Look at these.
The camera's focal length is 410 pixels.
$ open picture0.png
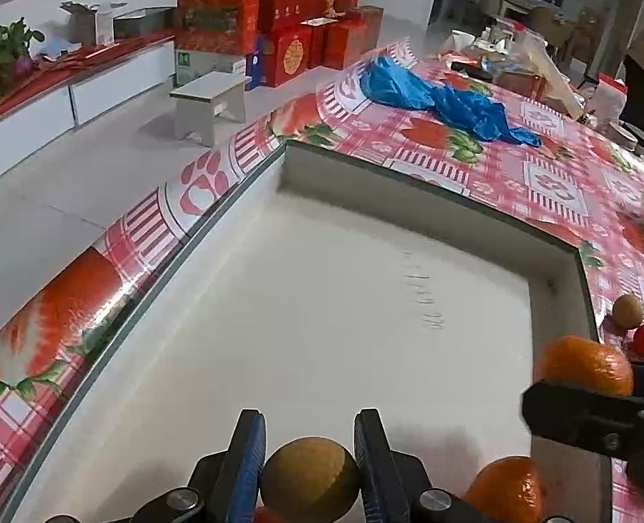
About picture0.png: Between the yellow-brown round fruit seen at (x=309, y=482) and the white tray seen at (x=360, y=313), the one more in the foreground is the yellow-brown round fruit.
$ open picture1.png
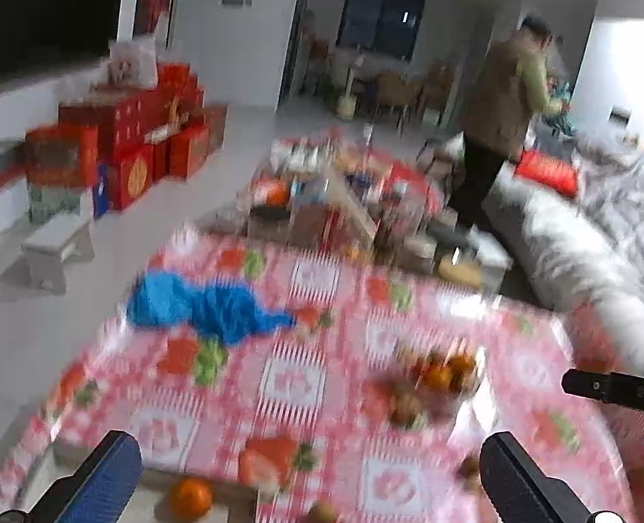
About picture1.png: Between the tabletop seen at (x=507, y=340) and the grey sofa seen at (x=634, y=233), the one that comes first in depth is the tabletop.
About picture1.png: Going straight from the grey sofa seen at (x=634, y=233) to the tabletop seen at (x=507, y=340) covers 1663 millimeters.
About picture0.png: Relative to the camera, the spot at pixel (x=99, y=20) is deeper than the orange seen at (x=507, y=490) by 1191 millimeters.
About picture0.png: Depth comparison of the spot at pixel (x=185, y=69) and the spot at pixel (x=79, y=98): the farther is the spot at pixel (x=185, y=69).
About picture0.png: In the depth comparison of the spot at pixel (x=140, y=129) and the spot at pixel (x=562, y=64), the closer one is the spot at pixel (x=140, y=129).
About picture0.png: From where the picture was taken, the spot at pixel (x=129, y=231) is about 193 millimeters away.
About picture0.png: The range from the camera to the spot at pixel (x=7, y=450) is 122 millimeters.
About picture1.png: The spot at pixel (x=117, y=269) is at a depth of 1498 millimeters.
